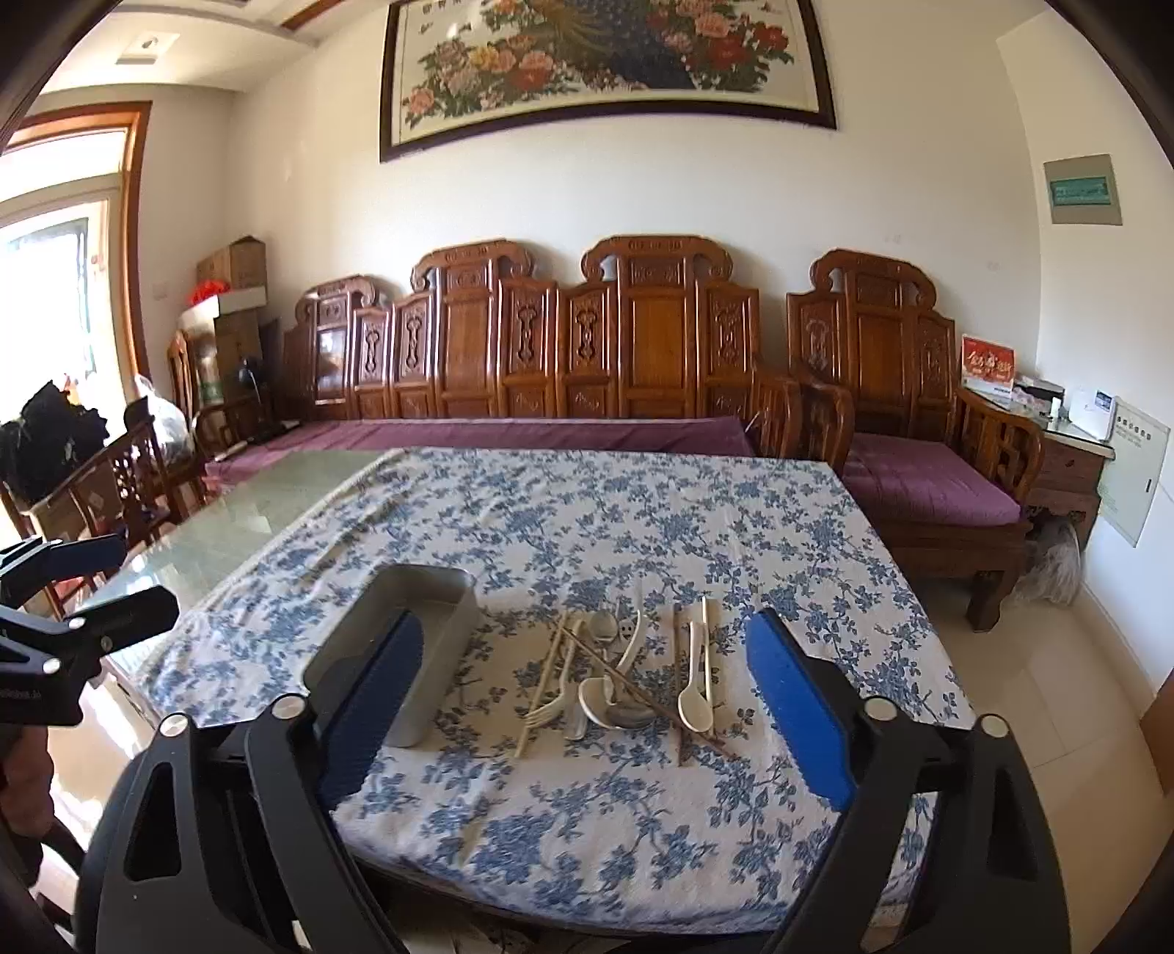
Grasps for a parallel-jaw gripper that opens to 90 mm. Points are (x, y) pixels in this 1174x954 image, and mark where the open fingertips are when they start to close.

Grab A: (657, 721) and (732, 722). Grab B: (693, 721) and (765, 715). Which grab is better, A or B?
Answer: A

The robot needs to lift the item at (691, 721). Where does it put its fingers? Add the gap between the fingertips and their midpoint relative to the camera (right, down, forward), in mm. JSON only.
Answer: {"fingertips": [[668, 719], [723, 721]], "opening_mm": 50, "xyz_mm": [98, 196, 352]}

